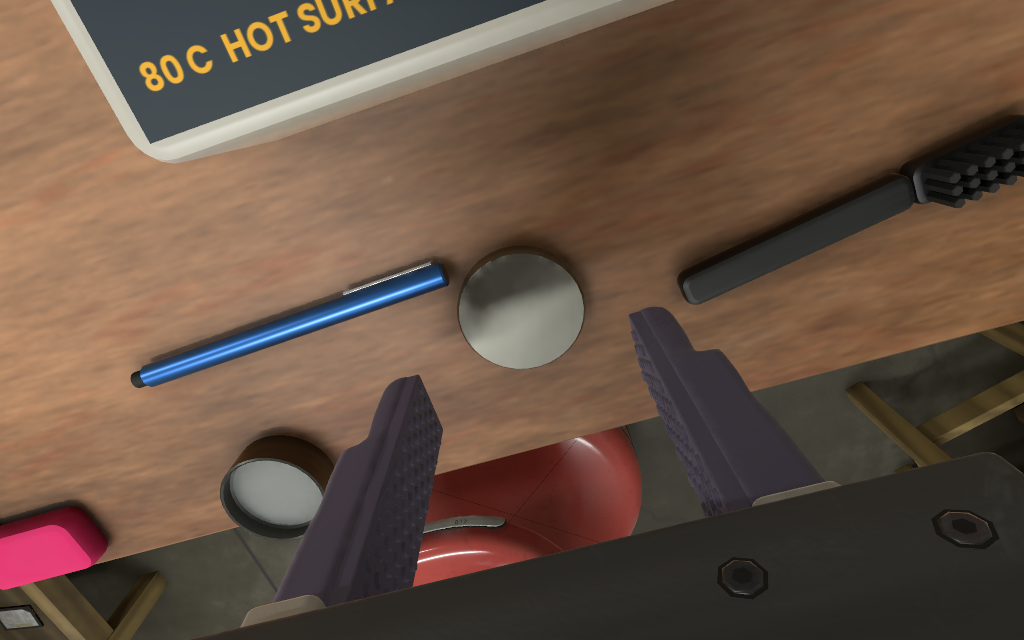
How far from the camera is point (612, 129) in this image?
166 millimetres

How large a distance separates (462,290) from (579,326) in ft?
0.14

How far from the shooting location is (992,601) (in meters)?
0.04

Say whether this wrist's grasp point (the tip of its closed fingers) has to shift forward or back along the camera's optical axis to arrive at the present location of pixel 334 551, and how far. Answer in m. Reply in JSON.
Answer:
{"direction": "back", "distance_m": 0.058}

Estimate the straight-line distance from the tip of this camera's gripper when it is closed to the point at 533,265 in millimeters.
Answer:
41

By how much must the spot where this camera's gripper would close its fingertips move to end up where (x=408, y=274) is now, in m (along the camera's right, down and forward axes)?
(-0.040, -0.030, 0.027)

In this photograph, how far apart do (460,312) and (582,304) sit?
0.04 m

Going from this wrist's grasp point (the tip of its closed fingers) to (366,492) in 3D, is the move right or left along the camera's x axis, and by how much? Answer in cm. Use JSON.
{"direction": "left", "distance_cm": 3.4}

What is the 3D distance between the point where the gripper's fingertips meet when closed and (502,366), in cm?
4.0

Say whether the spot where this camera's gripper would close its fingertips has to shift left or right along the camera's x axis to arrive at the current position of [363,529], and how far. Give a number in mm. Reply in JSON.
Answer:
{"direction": "left", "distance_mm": 32}

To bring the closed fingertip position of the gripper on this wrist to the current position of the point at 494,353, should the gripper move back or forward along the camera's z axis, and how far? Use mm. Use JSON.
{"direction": "forward", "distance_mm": 37}

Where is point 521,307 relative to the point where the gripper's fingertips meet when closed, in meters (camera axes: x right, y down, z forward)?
(-0.002, -0.019, 0.030)

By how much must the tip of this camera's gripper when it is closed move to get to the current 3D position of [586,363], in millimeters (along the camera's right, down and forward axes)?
(22, 1, 46)

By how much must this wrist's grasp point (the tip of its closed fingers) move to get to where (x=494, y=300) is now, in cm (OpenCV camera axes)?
(-1.1, -2.2, 2.9)

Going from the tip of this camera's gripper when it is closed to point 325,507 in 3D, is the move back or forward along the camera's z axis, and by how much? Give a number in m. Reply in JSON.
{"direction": "back", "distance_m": 0.044}

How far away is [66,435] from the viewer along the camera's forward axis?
0.21 meters

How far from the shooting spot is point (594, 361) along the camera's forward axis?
198 mm

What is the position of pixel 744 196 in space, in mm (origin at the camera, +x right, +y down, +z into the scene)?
(75, -40, 174)

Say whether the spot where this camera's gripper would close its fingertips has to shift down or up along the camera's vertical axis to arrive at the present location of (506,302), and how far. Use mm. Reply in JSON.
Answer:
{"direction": "up", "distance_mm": 21}

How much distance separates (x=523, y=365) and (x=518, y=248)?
4.2cm
